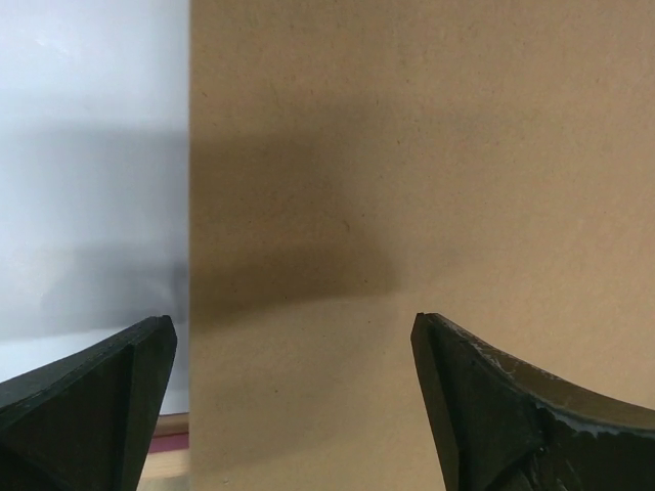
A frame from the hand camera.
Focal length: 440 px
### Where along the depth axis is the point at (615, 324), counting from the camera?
Approximately 22.9 cm.

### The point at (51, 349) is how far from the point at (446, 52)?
Approximately 16.7 cm.

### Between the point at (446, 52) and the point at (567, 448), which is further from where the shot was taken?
The point at (446, 52).

